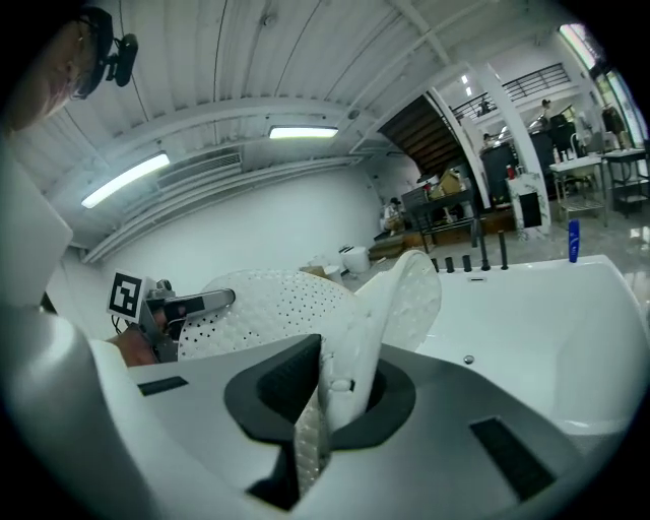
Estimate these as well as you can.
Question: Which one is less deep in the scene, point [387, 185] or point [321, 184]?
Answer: Point [321, 184] is closer to the camera.

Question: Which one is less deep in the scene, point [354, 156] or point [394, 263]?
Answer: Point [394, 263] is closer to the camera.

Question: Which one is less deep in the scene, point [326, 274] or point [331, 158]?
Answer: Point [326, 274] is closer to the camera.

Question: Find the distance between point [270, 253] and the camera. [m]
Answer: Estimated at 2.88 meters.

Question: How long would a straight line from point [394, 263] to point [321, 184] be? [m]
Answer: Approximately 2.55 meters.

